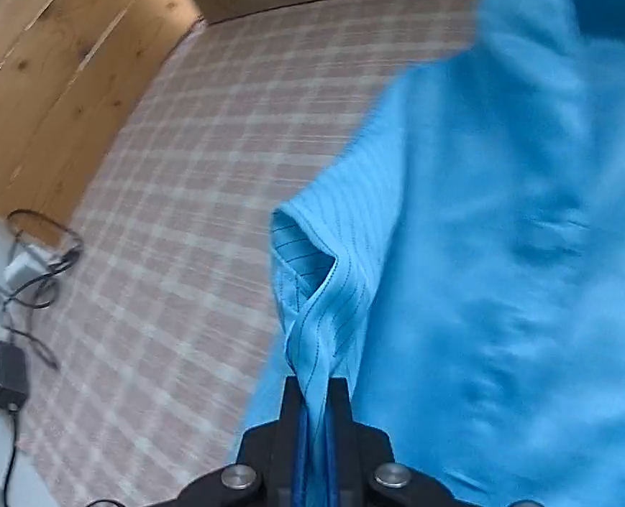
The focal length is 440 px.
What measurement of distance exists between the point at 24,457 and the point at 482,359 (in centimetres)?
42.7

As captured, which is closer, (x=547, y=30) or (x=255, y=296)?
(x=547, y=30)

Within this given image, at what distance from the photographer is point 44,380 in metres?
0.36

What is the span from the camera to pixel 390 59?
12.16 inches

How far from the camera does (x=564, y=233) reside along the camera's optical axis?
0.17 metres

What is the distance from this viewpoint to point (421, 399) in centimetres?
17.3

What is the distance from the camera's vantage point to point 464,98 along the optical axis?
0.21 metres

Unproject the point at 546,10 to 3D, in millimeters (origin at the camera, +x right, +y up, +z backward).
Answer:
(113, 120, -170)

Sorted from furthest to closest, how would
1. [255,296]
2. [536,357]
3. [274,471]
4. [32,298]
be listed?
[32,298]
[255,296]
[536,357]
[274,471]

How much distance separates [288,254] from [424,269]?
0.07m

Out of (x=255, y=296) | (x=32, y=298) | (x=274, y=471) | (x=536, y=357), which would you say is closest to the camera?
(x=274, y=471)

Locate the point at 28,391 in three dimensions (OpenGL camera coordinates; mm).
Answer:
(-294, -139, -373)

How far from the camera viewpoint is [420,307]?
0.18 m

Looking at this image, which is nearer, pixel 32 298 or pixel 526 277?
pixel 526 277

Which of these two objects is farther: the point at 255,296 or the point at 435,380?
the point at 255,296

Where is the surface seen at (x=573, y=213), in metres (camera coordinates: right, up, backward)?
(0.114, 0.019, -0.170)

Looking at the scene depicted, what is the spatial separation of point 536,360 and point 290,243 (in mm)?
109

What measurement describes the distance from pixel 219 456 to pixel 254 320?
0.281ft

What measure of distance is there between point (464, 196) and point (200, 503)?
0.565ft

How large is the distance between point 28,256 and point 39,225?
0.198 feet

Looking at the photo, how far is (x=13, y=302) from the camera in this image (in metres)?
0.46

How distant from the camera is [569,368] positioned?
0.15 m

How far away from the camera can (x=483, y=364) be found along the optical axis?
6.64 inches
